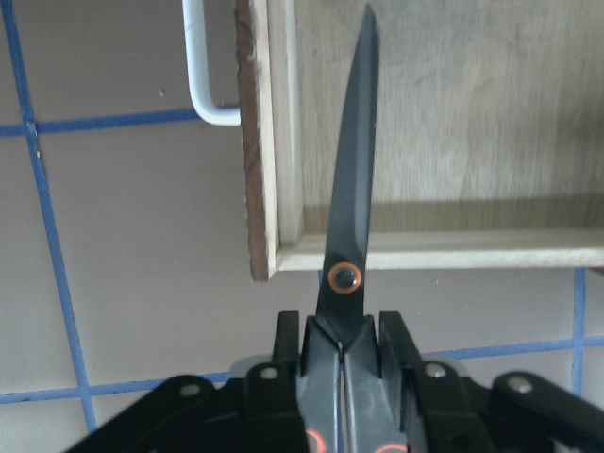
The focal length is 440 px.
What is the true 3D distance from pixel [559, 427] to pixel [327, 209]? Give it in cm. Answer in a sentence.

The segment joining pixel [559, 427] and pixel [327, 209] has a length of 20.4 centimetres.

Now determine: pixel [90, 352] or pixel [284, 142], which is farther from the camera? Answer in a sentence.

Given pixel [90, 352] and pixel [284, 142], the farther one from the lens is pixel [90, 352].

Distance from camera to pixel [147, 422]: does it exceed 20 centimetres?

no

the depth at pixel [91, 264]? Give it in cm. Answer in a sentence.

From the viewpoint of this photo, pixel [91, 264] is 39.4 centimetres away.

quick check: pixel [304, 377] or pixel [559, 427] closer to cam? Answer in a sentence.

For pixel [304, 377] versus pixel [559, 427], closer to the camera is pixel [559, 427].

What's the distance to pixel [327, 209] from the camera position? Give it in cm. Answer in a sentence.

The depth of pixel [327, 209] is 28.2 centimetres.

